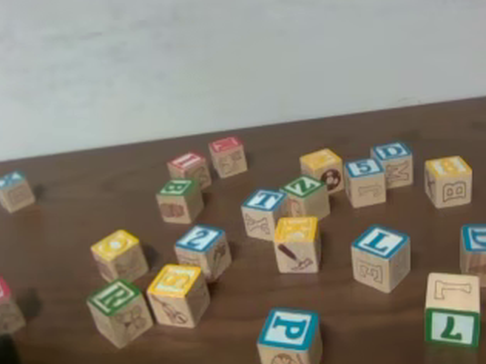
Input: If the hand sits mid-frame, which side of it, right or left, has more room to spare because of the green block at pixel column 451, row 324?
Output: Left
Input: Where should a robot be, left or right of the green-faced cube at pixel column 118, row 306, to push it away from the side edge of the picture it's nearest?
Output: Left
Input: Setting something down next to the green block at pixel column 451, row 324 but not between the green block at pixel column 451, row 324 and the yellow-topped cube at pixel column 297, row 235, which side of the green block at pixel column 451, row 324 should it go, right or left?
Output: Right
Input: If you edit the photo so the green-faced cube at pixel column 118, row 306 and the yellow-topped cube at pixel column 297, row 235 trade places, would the green-faced cube at pixel column 118, row 306 then be on the right or left of the yellow-topped cube at pixel column 297, row 235?
Output: Right
Input: If this photo were rotated 180 degrees, which would then sit nearer the bottom edge, the yellow-topped cube at pixel column 297, row 235 or the green-faced cube at pixel column 118, row 306?
Output: The yellow-topped cube
